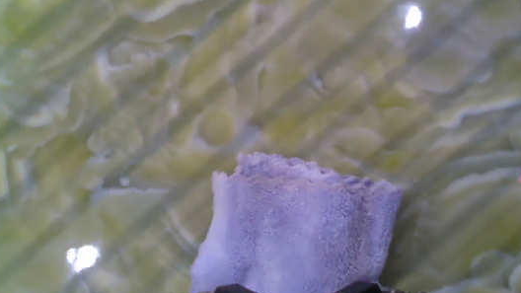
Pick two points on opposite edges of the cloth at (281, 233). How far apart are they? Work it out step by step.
Actual size: about 12.6 cm
Edges: (213, 218), (385, 258)
Apparent size = sqrt((385 - 213)^2 + (258 - 218)^2) = 177 px
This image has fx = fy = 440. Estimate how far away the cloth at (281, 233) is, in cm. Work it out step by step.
Distance = focal length * actual size / apparent size = 440 * 12.6 / 177 = 31.3 cm
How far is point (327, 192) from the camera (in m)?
0.303
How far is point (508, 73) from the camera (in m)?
0.346
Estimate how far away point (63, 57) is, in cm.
33.4
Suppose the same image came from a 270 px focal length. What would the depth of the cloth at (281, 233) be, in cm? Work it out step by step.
Distance = focal length * actual size / apparent size = 270 * 12.6 / 177 = 19.2 cm
